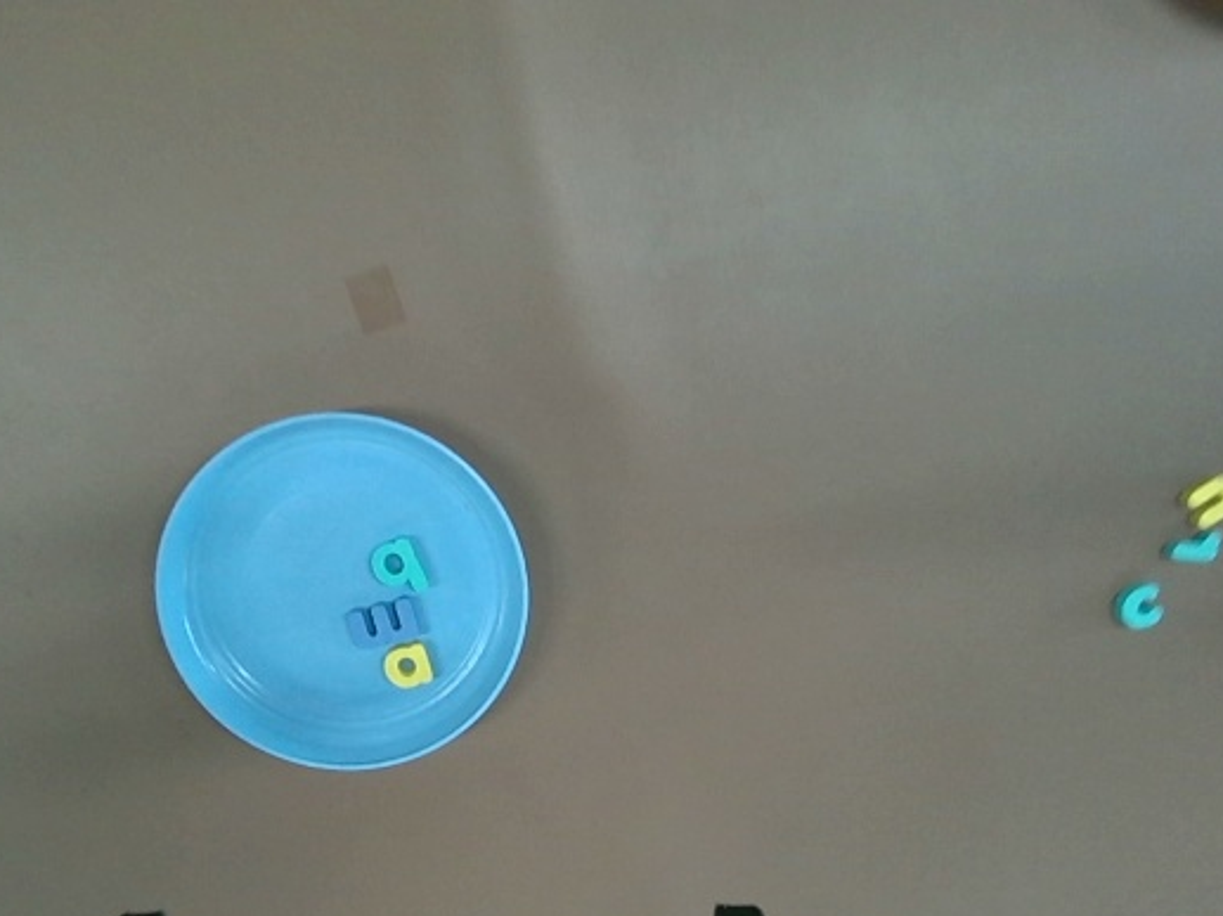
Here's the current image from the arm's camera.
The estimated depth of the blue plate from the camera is 20in.
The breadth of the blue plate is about 8in.
